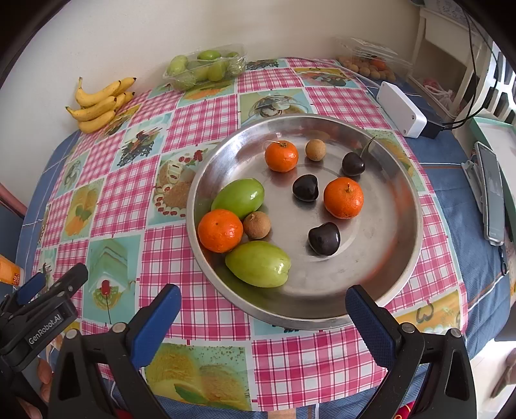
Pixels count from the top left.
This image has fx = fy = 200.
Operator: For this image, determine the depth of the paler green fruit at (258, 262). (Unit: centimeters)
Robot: 15.2
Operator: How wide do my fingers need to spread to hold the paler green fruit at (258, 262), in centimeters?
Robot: 5.0
